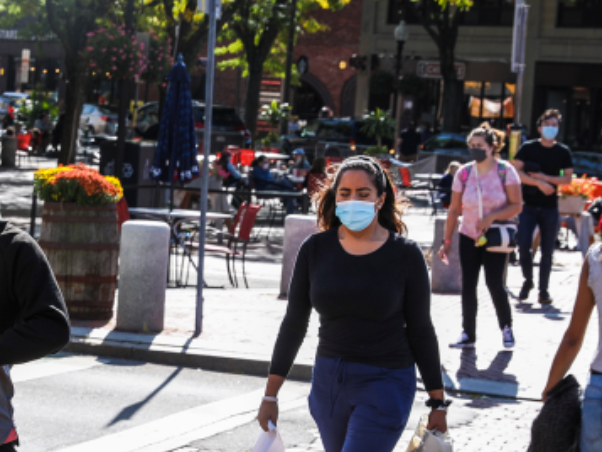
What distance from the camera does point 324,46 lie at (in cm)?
6284

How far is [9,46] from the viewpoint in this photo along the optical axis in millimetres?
73748

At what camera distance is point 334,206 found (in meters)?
5.18

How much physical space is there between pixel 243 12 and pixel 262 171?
559 inches

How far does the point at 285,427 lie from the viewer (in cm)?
872

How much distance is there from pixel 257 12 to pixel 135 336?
28.8m

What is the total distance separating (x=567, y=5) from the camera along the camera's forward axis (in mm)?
48680

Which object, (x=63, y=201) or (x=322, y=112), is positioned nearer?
(x=63, y=201)

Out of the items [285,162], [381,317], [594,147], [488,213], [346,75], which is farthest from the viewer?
[346,75]

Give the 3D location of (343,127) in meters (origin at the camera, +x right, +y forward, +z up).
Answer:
(1.37, 43.81, 3.22)

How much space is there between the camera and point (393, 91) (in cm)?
4923

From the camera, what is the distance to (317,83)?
63.0m

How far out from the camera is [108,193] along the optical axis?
1168 cm

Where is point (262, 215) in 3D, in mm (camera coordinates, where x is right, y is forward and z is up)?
(-757, 25978, 211)

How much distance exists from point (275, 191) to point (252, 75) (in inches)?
714

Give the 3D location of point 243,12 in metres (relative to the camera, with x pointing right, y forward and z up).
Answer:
(-1.65, 38.39, 6.09)

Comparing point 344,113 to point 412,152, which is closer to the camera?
point 412,152

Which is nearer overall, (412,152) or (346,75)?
(412,152)

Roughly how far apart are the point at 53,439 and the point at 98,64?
2028 centimetres

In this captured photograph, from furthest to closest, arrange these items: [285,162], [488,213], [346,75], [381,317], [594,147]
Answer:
1. [346,75]
2. [594,147]
3. [285,162]
4. [488,213]
5. [381,317]

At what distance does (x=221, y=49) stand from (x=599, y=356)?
4051cm

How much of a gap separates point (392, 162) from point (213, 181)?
7.01 metres

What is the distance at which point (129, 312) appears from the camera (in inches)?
459
